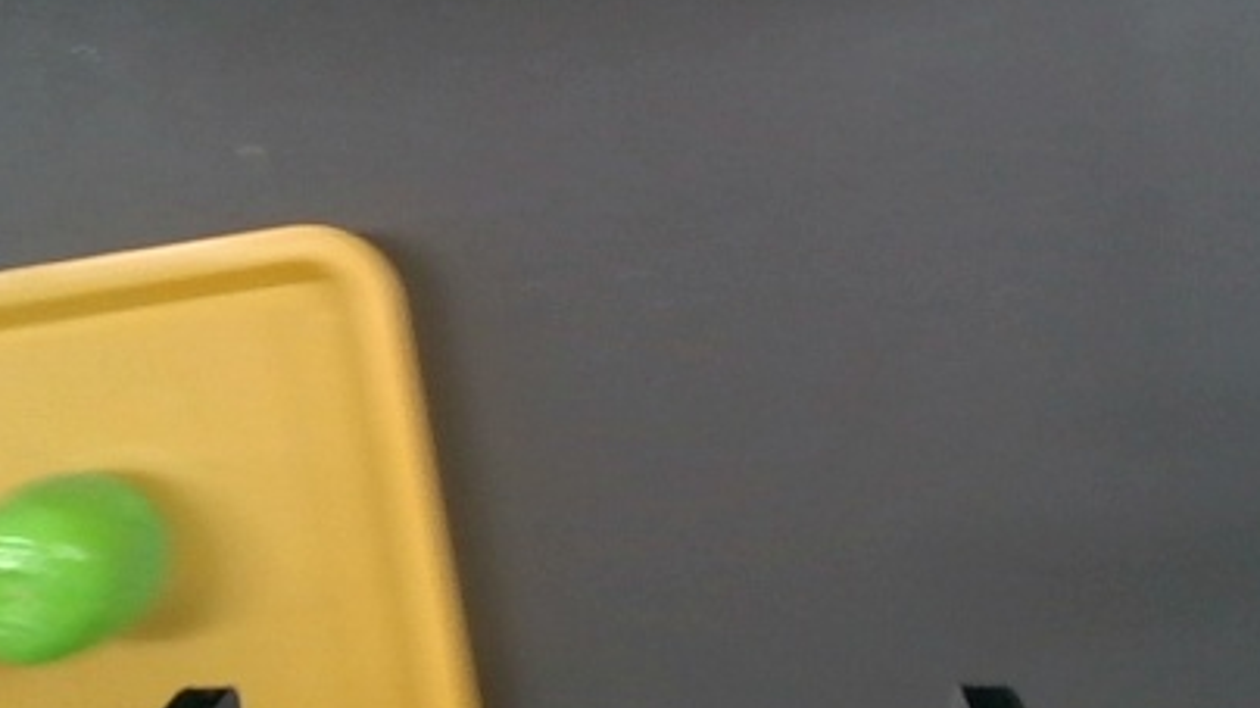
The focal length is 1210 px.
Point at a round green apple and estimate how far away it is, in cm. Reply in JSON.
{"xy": [60, 566], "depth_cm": 46.7}
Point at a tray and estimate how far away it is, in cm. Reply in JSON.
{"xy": [226, 369], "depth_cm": 52.7}
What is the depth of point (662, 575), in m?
0.540
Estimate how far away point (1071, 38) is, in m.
0.530
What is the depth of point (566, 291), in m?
0.530
